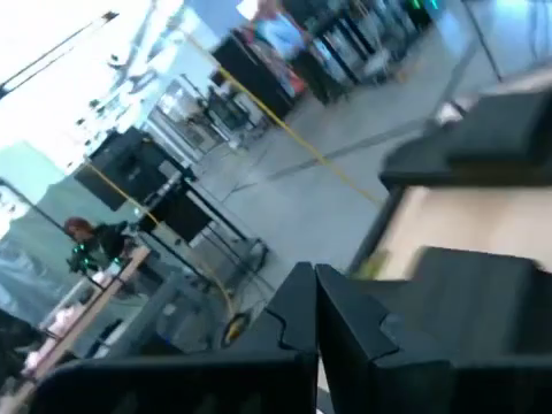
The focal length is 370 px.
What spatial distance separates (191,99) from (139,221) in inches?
93.17

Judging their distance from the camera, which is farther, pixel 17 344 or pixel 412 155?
pixel 17 344

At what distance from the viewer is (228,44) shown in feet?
13.51

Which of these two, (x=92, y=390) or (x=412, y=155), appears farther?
(x=412, y=155)

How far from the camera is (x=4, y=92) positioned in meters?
3.59

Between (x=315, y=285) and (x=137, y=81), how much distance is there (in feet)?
15.21

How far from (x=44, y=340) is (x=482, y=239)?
2329mm

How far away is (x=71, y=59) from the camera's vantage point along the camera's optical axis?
12.783 ft

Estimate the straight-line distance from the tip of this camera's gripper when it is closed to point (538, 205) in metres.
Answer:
0.29

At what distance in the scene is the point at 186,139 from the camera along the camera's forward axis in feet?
14.57

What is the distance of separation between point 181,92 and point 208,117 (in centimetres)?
41.8

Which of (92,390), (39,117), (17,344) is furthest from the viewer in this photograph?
(39,117)

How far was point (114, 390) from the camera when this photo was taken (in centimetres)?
3.5

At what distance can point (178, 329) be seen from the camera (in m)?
2.40

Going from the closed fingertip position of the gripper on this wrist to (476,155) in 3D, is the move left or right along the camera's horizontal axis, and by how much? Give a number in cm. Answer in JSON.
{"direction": "right", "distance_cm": 17.6}

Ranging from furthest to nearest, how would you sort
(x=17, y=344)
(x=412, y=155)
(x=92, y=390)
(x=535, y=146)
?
(x=17, y=344) → (x=412, y=155) → (x=535, y=146) → (x=92, y=390)

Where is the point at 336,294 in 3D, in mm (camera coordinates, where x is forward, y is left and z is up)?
(82, -13, -20)

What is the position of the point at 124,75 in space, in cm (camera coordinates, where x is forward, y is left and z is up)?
(414.9, 168.1, 146.3)

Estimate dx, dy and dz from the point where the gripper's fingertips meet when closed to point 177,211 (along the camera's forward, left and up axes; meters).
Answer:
(2.428, 0.679, -0.007)

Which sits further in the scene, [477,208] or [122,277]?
[122,277]

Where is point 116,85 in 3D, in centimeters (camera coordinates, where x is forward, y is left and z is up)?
(411.2, 175.5, 133.6)

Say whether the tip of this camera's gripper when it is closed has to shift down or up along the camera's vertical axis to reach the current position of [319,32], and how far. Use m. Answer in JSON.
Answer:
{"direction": "up", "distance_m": 1.778}

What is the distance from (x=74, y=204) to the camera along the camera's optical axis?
270.0 cm

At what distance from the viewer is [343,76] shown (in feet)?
13.04

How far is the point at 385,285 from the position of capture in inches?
12.69

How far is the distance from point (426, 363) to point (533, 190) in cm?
35.2

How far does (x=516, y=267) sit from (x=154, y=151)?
8.231ft
